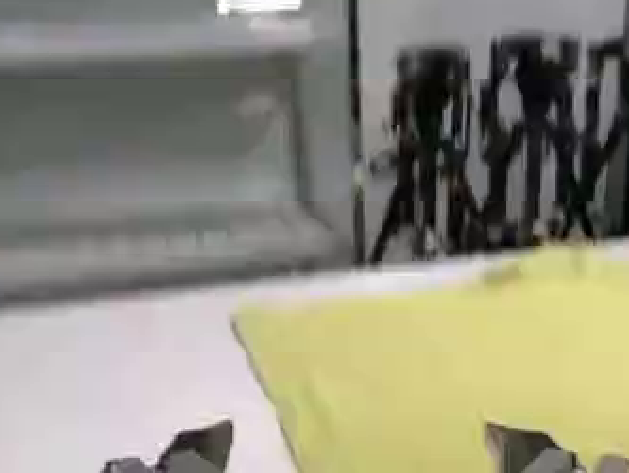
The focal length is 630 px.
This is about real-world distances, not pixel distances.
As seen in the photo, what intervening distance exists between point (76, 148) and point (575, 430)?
3.462 feet

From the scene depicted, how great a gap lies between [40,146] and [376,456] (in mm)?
1025

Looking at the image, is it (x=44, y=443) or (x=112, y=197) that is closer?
(x=44, y=443)

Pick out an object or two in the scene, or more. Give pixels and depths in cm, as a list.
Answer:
- clothes (626, 383): 36.9 cm

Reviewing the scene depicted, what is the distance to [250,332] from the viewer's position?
461 mm

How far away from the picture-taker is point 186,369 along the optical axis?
1.332ft

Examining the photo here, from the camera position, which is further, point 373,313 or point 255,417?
point 373,313

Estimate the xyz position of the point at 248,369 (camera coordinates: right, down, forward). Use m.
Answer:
(-0.043, 0.087, 0.404)

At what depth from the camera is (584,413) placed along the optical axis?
13.33 inches

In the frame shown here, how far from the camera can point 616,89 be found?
1.504 metres

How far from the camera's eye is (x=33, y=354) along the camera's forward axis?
1.429 feet

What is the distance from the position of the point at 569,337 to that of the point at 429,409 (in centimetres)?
14.2

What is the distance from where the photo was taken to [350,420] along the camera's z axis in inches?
13.49

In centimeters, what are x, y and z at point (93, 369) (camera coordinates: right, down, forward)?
(-14.7, 8.9, 41.1)

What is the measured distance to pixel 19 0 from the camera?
103.3 cm

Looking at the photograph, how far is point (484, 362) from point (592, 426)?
8.8 cm

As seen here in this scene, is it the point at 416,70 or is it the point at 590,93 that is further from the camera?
the point at 590,93

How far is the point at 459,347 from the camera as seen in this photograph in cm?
42.7
